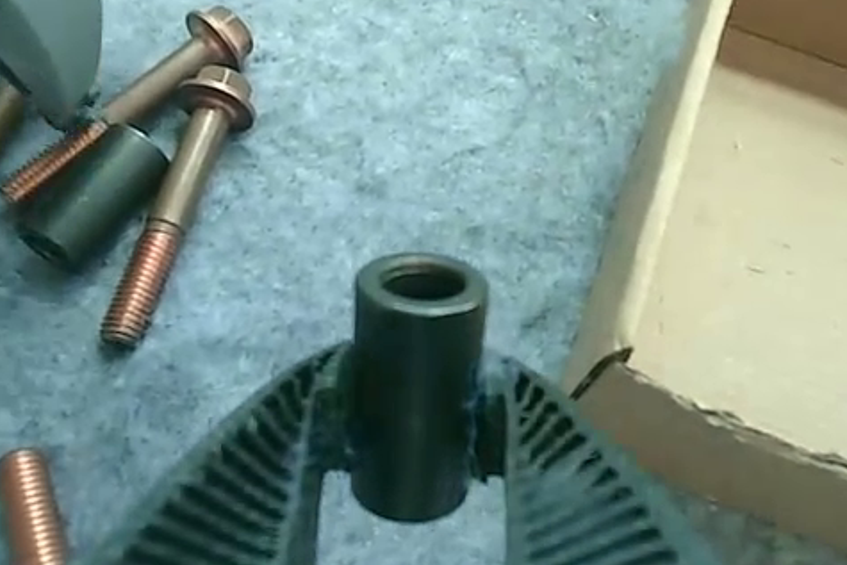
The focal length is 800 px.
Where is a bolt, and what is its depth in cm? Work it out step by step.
Position in the image: (216, 98)
Edge pixels: (141, 337), (228, 67)
Size in pixels = √((228 − 141)² + (337 − 67)²) = 284 px
Actual size ≈ 7.1 cm
Distance = focal length × actual size ÷ size in pixels = 800 × 7.1 ÷ 284 = 20.0 cm
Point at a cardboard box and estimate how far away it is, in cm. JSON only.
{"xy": [790, 344], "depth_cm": 20.4}
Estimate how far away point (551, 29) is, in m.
0.25
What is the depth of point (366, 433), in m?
0.11
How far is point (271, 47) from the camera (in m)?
0.23
